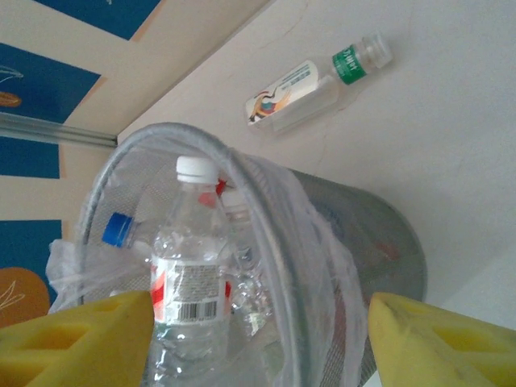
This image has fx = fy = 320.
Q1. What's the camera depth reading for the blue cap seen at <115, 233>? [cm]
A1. Around 28.5 centimetres.

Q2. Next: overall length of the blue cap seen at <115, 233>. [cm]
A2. Around 3.0 centimetres.

